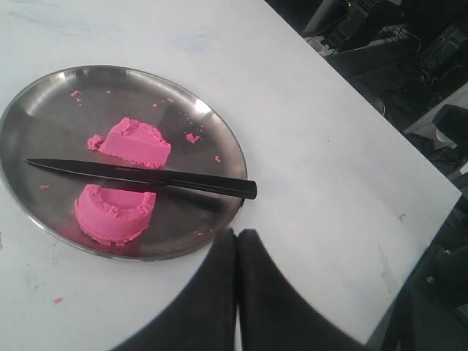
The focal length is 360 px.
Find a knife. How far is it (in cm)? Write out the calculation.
Pixel: (139, 179)
Edges: (47, 169), (257, 192)
Span in the image = sqrt((257 - 47)^2 + (192 - 169)^2) = 211 px
Real span: about 21.3 cm
Distance = focal length * real span / span in the image = 360 * 21.3 / 211 = 36.3 cm
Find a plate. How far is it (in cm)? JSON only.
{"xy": [49, 121], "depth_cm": 38.4}
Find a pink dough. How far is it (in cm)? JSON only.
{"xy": [111, 216], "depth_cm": 31.0}
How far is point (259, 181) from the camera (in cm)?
47.0
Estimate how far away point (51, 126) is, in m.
0.382
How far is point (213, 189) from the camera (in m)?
0.392
